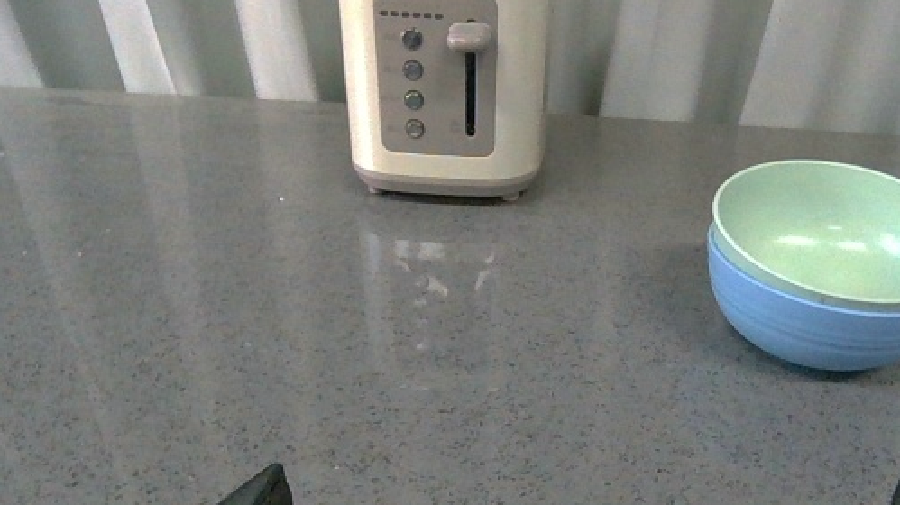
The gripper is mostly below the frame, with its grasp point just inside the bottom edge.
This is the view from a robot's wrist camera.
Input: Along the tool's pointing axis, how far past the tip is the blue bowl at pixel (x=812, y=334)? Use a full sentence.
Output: Depth-wise, along the approach, the blue bowl at pixel (x=812, y=334) lies in front of the fingers by 9.0 in.
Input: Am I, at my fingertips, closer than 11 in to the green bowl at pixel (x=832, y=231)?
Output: No.
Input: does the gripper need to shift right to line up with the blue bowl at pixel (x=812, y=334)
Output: Yes.
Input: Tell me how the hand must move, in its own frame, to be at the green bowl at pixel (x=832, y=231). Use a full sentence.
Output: In the end effector's own frame, reaching the green bowl at pixel (x=832, y=231) takes a move of 7.3 in to the right, 3.7 in down and 13.3 in forward.
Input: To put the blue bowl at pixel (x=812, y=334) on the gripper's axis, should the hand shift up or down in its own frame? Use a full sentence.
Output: In the gripper's own frame, the vertical direction toward the blue bowl at pixel (x=812, y=334) is down.
